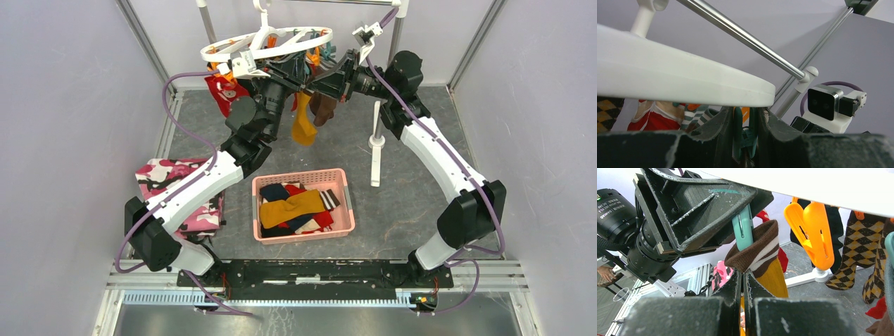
Input: If you measured straight from pixel <704, 21> to pixel <839, 118> with a ruler, what would you get?
A. 18.0 inches B. 30.3 inches
Output: A. 18.0 inches
Input: 34 inches — is pixel <727, 50> closer than that to the camera?
A. Yes B. No
Output: A. Yes
Input: I need to know: is pixel <698, 77> over 2 inches from the camera?
A. No B. Yes
Output: B. Yes
Input: Farther one, pixel <713, 34> or pixel <881, 34>?
A. pixel <881, 34> B. pixel <713, 34>
Output: A. pixel <881, 34>
Input: Straight-line distance, pixel <815, 17> to pixel <698, 77>?
A. 30.0 inches B. 62.0 inches
Output: A. 30.0 inches
Input: Which lies at the greater depth: pixel <815, 17> or pixel <839, 118>?
A. pixel <839, 118> B. pixel <815, 17>
Output: B. pixel <815, 17>
Input: If I drew a straight line from pixel <881, 34> to pixel <713, 34>, how long would it be?
A. 26.9 inches B. 58.0 inches
Output: A. 26.9 inches
